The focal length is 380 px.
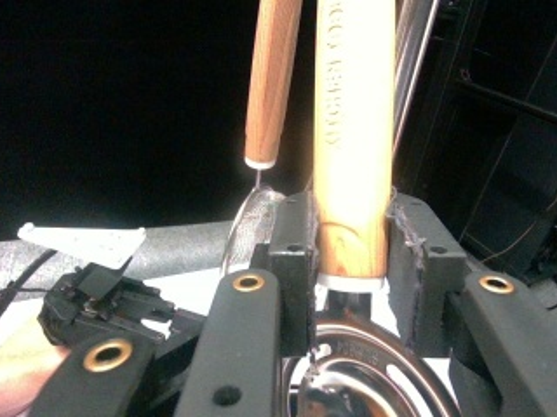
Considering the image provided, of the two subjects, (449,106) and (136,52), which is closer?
(136,52)

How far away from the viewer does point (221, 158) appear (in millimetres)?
1313

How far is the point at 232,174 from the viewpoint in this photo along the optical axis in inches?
53.54

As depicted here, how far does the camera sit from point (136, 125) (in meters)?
1.16

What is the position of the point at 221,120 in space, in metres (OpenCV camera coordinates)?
(-0.177, -0.281, 1.231)

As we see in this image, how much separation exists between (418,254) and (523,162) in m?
1.55

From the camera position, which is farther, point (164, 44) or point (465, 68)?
point (465, 68)

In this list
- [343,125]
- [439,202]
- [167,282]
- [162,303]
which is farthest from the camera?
[439,202]

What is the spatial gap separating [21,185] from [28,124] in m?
0.20

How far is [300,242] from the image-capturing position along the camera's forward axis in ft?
0.26

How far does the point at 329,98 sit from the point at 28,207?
1341 millimetres

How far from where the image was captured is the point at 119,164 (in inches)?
47.70

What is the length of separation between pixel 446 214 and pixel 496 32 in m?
0.69

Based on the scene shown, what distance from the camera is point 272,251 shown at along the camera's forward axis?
7.7cm

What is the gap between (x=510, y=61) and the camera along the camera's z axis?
46.01 inches

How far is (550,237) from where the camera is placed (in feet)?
4.62

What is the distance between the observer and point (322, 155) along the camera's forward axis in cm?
10.9

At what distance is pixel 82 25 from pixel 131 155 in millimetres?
375

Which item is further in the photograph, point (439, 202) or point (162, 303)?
point (439, 202)

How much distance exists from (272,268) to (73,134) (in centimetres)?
121.0

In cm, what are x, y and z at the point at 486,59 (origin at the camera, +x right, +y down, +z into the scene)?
(71.4, -51.2, 123.3)

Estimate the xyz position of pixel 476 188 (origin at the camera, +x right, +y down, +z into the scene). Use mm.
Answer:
(742, -75, 1356)

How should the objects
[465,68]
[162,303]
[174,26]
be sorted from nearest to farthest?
1. [162,303]
2. [174,26]
3. [465,68]
